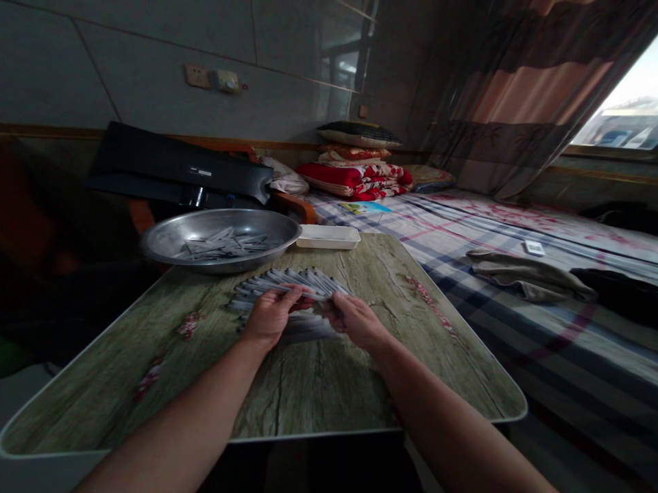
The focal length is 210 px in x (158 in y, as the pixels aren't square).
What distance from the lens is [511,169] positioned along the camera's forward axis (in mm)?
1673

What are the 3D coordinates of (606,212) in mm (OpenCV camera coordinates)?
(1960, -323, 1442)

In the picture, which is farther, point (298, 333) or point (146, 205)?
point (146, 205)

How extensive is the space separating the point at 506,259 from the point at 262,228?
2.654ft

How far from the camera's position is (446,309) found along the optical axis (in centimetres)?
48.4

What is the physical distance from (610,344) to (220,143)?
5.523 ft

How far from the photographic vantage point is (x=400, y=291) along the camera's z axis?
52.5 cm

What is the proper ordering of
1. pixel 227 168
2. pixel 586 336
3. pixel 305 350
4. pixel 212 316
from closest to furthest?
pixel 305 350 → pixel 212 316 → pixel 586 336 → pixel 227 168

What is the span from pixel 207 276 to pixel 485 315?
744 mm

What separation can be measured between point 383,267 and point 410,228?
17.70 inches

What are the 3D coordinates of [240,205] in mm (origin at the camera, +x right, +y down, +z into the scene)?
(-419, -260, 1017)

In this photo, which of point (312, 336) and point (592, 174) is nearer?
point (312, 336)

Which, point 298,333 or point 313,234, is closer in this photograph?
point 298,333

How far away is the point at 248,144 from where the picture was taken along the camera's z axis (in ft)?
3.914

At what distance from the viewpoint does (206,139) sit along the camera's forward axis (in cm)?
106.0

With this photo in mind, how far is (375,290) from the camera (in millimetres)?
522

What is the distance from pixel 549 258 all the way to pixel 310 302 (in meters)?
1.000

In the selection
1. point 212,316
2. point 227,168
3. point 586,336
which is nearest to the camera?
point 212,316

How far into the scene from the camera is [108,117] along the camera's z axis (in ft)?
2.699

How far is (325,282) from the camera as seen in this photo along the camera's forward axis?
1.671 ft

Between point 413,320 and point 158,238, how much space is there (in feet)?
2.137

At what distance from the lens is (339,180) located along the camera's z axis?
1.164 metres

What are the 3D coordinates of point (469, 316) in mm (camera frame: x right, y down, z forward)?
(404, 267, 606)
